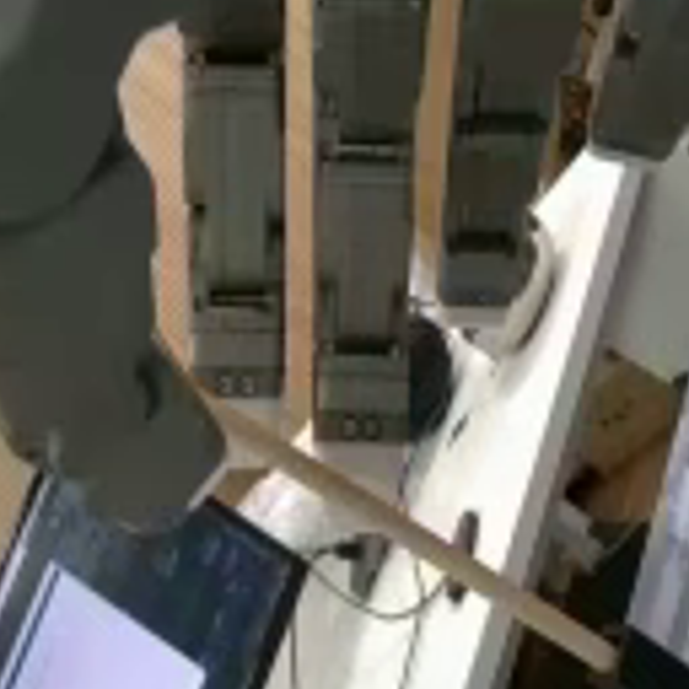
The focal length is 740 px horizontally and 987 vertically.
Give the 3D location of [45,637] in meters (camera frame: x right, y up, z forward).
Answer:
(-0.346, -0.255, 0.827)

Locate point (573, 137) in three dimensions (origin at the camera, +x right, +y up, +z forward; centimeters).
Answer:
(92.8, 63.0, 306.4)

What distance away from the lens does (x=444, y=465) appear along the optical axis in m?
0.809

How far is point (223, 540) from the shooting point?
0.852 m

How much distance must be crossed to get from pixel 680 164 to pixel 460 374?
1.039ft

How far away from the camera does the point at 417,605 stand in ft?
2.234

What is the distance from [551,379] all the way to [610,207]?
4.98 inches

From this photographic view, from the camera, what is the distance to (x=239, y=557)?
84.8 cm

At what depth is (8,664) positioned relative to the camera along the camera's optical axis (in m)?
0.820

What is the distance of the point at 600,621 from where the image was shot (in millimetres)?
909

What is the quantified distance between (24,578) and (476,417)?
1.762ft

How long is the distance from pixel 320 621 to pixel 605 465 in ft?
4.280

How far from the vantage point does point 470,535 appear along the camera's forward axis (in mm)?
621

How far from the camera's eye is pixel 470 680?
1.696ft

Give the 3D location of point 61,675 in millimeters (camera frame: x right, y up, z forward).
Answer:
(-325, -286, 819)

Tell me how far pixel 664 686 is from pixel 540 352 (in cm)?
51.7

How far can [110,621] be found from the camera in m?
0.832
